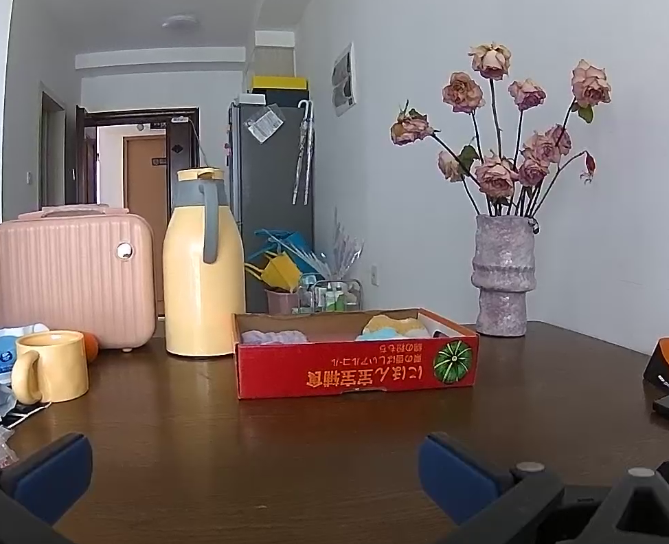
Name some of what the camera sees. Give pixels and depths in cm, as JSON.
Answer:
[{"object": "yellow mug", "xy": [51, 366], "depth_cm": 56.1}, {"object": "wooden table", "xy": [206, 428], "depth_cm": 52.2}]

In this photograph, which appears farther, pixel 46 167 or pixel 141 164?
pixel 141 164

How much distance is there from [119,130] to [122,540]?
545.1cm

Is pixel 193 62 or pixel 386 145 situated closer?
pixel 386 145

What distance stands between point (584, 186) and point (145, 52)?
15.030ft

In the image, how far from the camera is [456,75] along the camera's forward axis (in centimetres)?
85.4

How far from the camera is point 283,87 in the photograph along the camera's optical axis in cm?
356.0

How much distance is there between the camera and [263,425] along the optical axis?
0.540 metres

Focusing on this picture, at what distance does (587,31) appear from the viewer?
94.8 centimetres

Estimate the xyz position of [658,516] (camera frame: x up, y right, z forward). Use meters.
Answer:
(-0.040, 0.058, 0.069)

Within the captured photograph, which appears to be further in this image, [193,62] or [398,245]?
[193,62]

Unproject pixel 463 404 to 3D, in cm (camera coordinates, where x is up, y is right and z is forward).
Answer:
(-16.2, 16.5, 61.6)

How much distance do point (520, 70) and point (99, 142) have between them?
4.871 metres

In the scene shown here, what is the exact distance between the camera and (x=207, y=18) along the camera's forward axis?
3.877m

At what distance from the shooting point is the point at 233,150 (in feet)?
11.293

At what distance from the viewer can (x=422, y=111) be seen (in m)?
1.844

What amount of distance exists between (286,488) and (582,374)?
0.537m

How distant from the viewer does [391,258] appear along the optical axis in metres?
2.229
